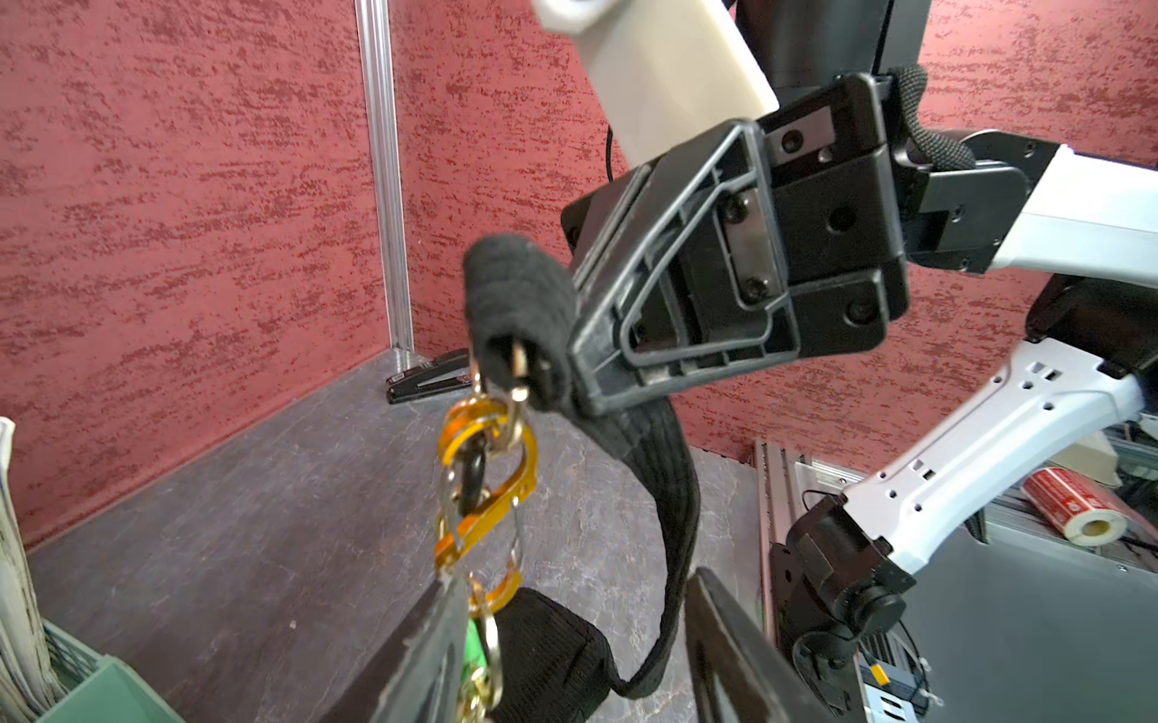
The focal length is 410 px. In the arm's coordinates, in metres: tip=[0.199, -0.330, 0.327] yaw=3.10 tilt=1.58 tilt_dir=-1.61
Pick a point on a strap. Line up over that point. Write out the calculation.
Strap: pixel (520, 292)
Where the gripper would land: (575, 588)
Error right in the picture ≈ -0.016 m
Error up in the picture ≈ -0.003 m
Picture right, in the arm's axes = (cos(yaw), sin(yaw)) = (cos(3.10), sin(3.10)) = (-0.999, 0.042)
Picture up, in the arm's axes = (-sin(yaw), cos(yaw)) = (-0.042, -0.999)
Move = error right · picture right + error up · picture up = -0.016 · (-0.999, 0.042) + (-0.003) · (-0.042, -0.999) = (0.016, 0.002) m
Goal = tip + move = (0.199, -0.330) + (0.016, 0.002) = (0.215, -0.328) m
Distance to move = √(0.016² + 0.002²) = 0.016 m
Already lined up (within 0.02 m)? 0.016 < 0.02, so yes
